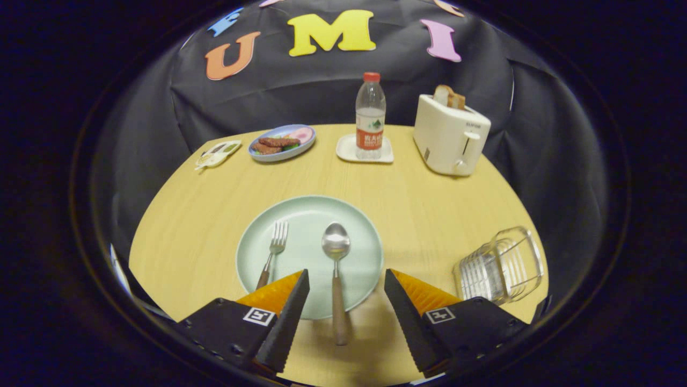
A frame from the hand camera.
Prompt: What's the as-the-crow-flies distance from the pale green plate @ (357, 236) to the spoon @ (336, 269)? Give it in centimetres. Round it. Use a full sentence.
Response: The direct distance between the pale green plate @ (357, 236) and the spoon @ (336, 269) works out to 6 centimetres.

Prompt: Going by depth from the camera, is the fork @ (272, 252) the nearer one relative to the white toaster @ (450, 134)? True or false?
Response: true

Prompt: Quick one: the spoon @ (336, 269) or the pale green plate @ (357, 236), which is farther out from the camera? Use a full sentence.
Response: Checking the pale green plate @ (357, 236) against the spoon @ (336, 269), the farther from the camera turns out to be the pale green plate.

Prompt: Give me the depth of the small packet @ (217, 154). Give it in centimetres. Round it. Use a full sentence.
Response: The estimated depth of the small packet @ (217, 154) from the camera is 46 centimetres.

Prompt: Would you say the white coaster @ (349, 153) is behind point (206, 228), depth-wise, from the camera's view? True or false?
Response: true

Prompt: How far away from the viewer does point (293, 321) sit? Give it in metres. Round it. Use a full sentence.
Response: The z-distance from the camera to point (293, 321) is 0.08 metres.

